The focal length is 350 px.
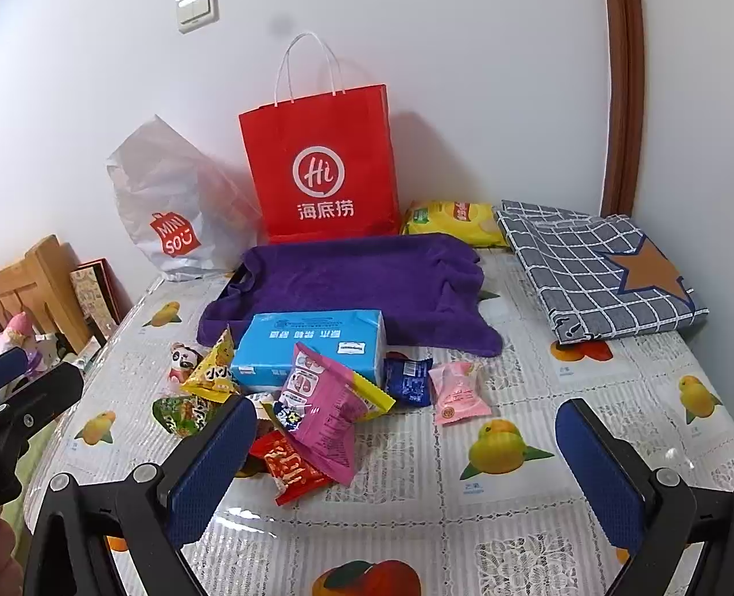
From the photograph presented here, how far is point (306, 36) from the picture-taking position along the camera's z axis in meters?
0.497

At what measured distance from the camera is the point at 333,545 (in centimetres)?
23.6

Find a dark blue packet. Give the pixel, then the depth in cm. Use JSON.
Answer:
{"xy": [408, 381], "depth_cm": 34.6}

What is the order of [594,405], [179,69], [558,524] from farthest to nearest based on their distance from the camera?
1. [179,69]
2. [594,405]
3. [558,524]

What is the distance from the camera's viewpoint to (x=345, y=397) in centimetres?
29.1

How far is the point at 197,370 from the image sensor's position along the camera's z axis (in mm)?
349

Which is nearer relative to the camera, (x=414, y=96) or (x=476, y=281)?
(x=476, y=281)

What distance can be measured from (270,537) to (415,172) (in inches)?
24.11

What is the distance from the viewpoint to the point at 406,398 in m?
0.337

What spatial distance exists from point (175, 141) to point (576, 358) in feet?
2.198

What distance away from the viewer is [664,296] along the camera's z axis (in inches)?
14.25

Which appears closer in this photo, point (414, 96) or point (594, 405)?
point (594, 405)

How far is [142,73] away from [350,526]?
2.800ft

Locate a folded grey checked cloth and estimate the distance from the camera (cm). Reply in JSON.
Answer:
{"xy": [601, 264], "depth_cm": 46.0}

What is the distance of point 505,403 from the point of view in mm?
324

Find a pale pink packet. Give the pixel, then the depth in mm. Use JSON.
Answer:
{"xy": [460, 393], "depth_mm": 314}

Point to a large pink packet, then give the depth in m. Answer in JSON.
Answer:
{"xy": [325, 413], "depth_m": 0.281}

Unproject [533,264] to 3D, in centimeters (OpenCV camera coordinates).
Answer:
(22.4, -4.6, 44.0)

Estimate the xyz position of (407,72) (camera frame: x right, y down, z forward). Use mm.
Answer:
(60, -397, 528)

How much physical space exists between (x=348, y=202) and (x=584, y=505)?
1.666ft

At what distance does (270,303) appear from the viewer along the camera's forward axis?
52.1 centimetres
